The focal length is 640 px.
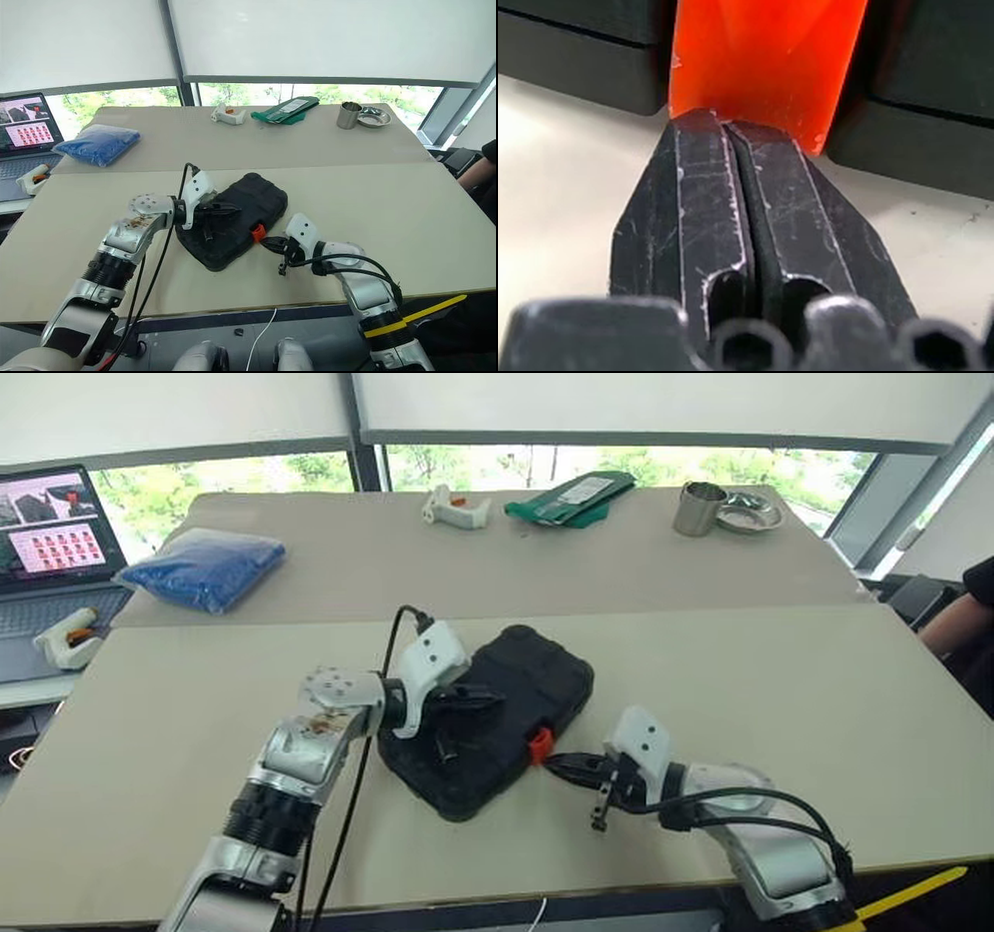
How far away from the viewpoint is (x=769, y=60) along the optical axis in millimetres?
93

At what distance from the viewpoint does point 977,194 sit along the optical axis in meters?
0.121

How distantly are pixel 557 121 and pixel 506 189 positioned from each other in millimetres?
18

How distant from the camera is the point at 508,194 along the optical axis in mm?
121

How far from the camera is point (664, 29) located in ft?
0.330

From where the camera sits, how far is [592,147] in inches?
5.02

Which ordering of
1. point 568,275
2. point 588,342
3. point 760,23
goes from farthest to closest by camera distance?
point 568,275 > point 760,23 > point 588,342

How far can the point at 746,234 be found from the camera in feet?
0.222

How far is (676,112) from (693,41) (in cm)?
1.7

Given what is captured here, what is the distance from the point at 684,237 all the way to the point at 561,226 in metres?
0.061

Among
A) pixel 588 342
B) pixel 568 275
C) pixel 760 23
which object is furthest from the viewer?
pixel 568 275

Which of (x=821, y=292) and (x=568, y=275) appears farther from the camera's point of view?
(x=568, y=275)

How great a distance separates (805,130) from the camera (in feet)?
0.330

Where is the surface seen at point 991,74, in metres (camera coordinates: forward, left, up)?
(0.091, -0.034, 0.015)

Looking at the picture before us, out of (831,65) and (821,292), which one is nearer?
(821,292)

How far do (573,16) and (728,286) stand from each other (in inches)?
2.31

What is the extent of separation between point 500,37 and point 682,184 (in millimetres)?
62

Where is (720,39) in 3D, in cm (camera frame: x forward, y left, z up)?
(9.2, 0.4, 2.1)

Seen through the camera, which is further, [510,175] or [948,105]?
[510,175]

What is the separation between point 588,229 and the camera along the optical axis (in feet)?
0.390

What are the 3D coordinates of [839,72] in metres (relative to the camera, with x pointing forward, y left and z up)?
(0.095, -0.014, 0.017)

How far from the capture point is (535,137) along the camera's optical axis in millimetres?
128
